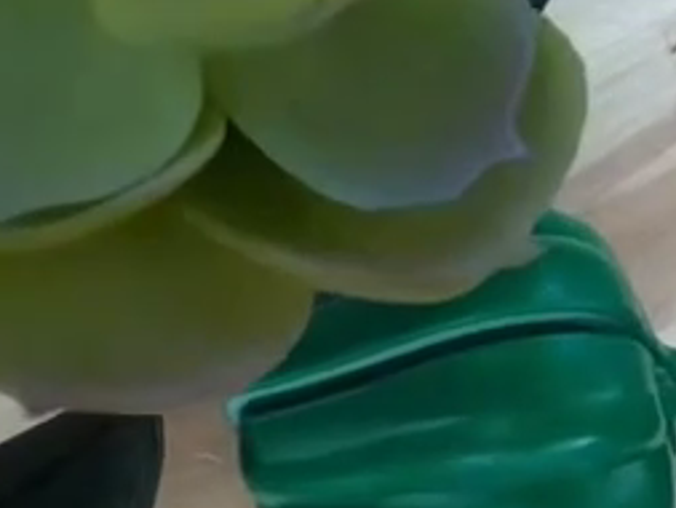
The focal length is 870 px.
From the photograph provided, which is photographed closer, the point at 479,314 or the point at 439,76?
the point at 439,76

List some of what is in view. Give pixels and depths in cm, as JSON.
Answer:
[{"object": "dark green toy pepper", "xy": [463, 437], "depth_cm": 9.3}]

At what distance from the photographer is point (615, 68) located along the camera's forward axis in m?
0.129

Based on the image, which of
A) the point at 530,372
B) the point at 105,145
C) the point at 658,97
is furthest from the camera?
the point at 658,97

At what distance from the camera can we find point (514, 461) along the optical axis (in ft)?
0.302

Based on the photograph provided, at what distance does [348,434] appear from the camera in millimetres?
97

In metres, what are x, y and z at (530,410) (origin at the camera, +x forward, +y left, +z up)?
(0.092, -0.021, -0.017)

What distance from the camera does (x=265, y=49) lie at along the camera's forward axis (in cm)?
5.0

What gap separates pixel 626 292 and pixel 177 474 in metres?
0.068

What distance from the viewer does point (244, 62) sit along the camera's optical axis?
0.050m

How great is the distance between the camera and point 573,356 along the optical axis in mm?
92

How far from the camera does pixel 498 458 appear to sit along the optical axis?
0.092m

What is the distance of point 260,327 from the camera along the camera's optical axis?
0.053m

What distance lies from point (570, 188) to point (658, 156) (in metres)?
0.015

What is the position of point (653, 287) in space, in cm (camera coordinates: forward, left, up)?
(13.2, -4.9, -0.5)

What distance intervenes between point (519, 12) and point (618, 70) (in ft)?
0.264

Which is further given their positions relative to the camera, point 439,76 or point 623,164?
point 623,164
